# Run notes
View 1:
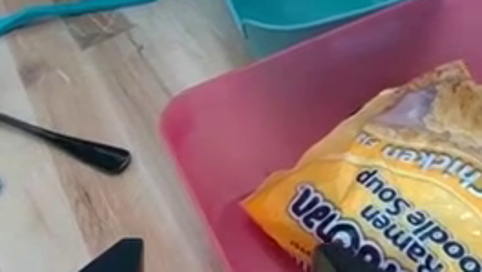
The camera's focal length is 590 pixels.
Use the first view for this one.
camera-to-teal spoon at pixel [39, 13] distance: 418 mm.
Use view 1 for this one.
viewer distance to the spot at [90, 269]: 89 mm.
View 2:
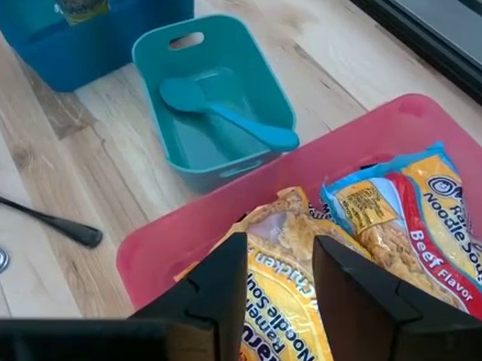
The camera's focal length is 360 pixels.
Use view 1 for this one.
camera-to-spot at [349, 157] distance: 249 mm.
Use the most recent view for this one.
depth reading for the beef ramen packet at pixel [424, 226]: 235 mm.
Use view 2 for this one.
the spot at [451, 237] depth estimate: 230 mm.
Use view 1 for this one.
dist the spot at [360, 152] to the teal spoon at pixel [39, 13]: 273 mm.
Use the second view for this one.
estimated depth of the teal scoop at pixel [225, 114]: 299 mm.
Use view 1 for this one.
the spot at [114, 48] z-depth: 386 mm.
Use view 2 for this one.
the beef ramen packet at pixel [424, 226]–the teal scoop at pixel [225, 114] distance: 173 mm.
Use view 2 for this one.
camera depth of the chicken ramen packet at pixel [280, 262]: 239 mm.
